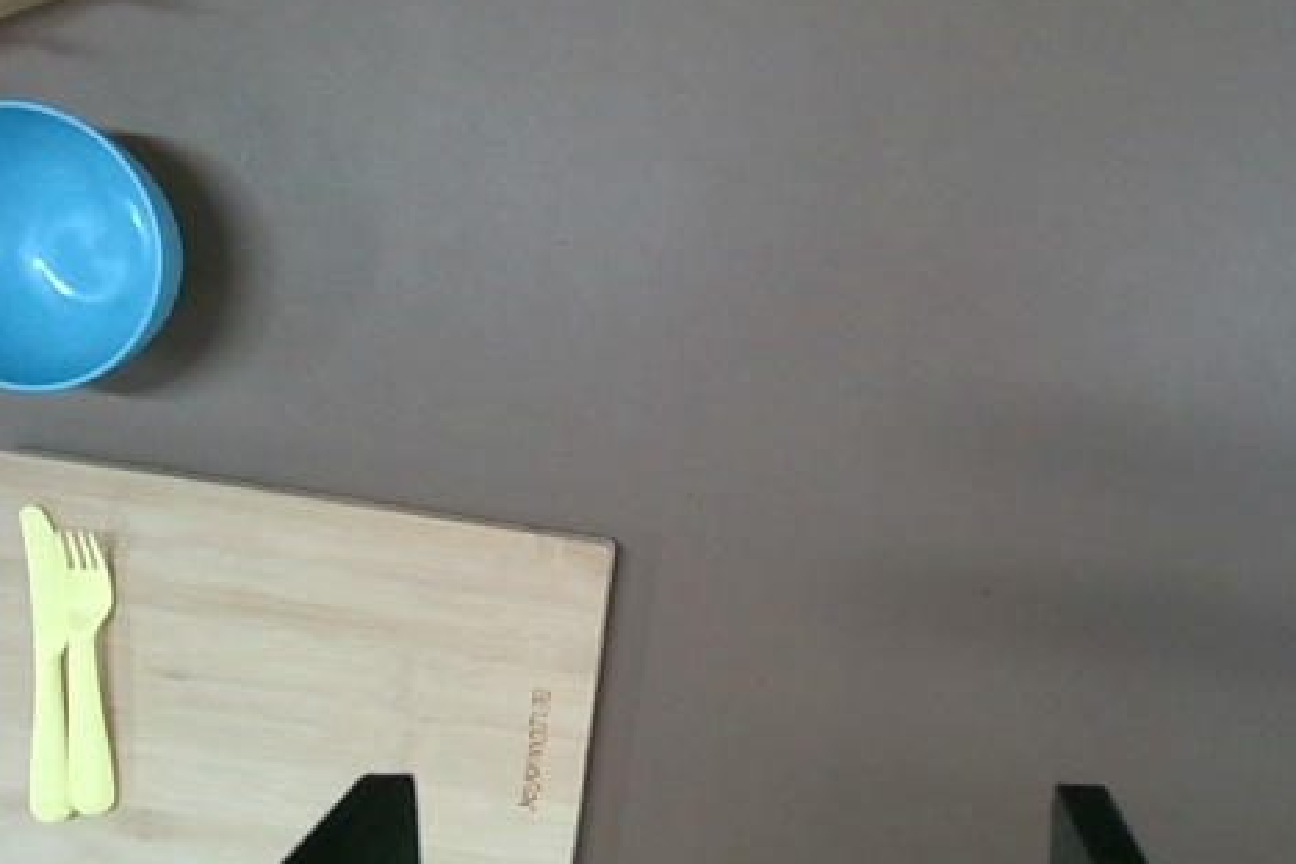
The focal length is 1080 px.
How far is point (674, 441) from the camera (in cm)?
57.0
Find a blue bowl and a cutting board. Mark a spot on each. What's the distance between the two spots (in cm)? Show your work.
Blue bowl: pixel (48, 258), depth ≈ 54.2 cm
Cutting board: pixel (300, 646), depth ≈ 56.8 cm
Difference across the image ≈ 23.4 cm
Depth difference = 56.8 - 54.2 = 2.6 cm
Straight-line distance = √(difference across the image² + depth difference²) = √(23.4² + 2.6²) = 23.5 cm
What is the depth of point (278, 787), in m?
0.579
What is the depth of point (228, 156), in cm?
54.9
